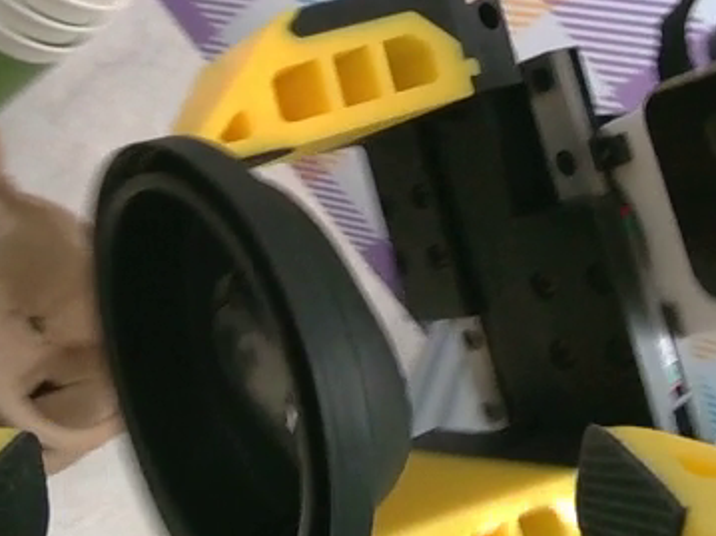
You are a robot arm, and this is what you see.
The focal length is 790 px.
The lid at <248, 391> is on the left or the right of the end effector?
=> left
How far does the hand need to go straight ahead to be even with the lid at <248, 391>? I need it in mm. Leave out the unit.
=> 42
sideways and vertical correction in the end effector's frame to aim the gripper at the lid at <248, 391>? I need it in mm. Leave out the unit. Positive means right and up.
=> -11, -25
